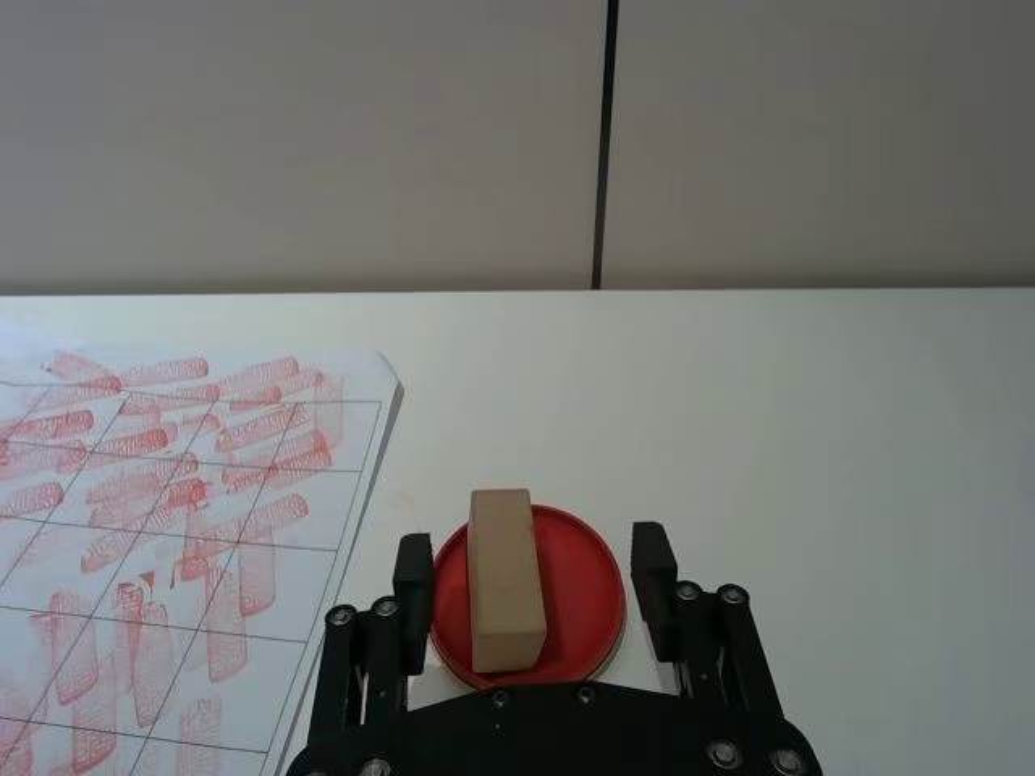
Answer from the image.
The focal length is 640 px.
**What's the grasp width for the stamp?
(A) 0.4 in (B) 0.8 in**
B

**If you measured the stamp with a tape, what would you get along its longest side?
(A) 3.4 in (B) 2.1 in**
B

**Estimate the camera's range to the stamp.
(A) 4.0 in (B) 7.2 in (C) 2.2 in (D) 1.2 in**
B

